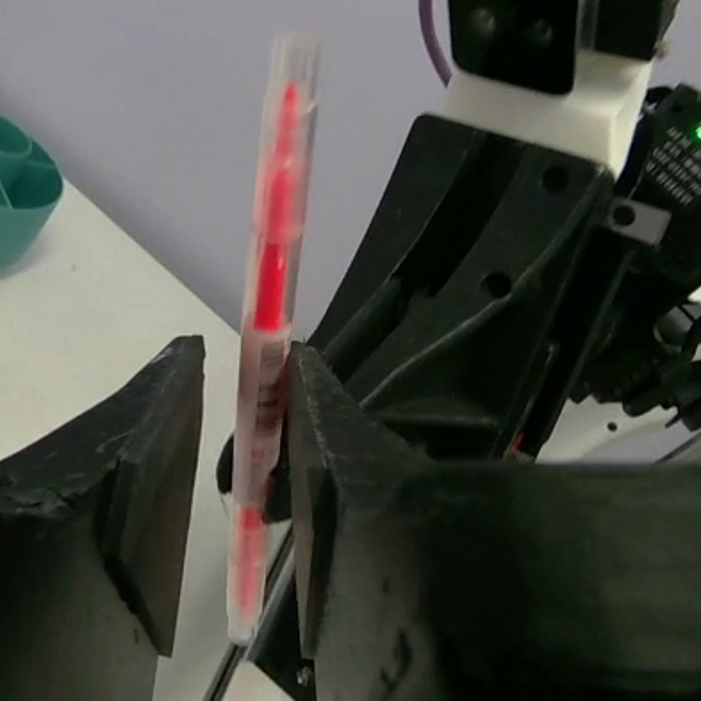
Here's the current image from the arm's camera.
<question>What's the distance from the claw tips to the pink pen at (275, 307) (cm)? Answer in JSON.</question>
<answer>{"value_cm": 1.8}</answer>
